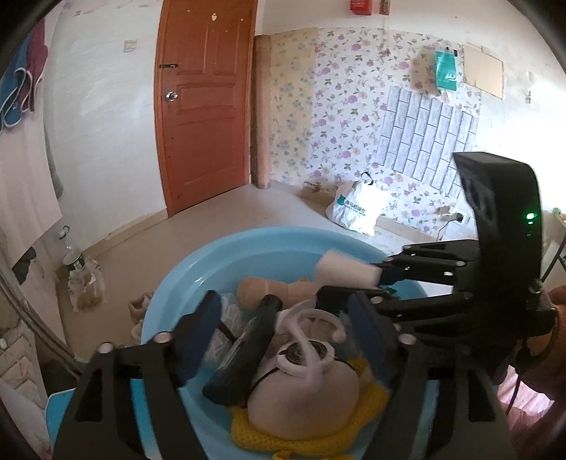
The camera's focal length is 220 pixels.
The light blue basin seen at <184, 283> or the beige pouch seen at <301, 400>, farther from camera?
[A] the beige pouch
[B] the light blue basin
B
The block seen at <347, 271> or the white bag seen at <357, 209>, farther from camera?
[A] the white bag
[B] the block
A
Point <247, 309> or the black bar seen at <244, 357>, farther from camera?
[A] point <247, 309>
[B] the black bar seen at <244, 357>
A
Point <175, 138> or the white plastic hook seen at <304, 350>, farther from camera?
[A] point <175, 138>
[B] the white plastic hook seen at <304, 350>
A
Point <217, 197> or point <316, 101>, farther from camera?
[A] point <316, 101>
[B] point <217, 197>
B
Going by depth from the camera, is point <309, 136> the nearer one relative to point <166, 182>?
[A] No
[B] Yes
A
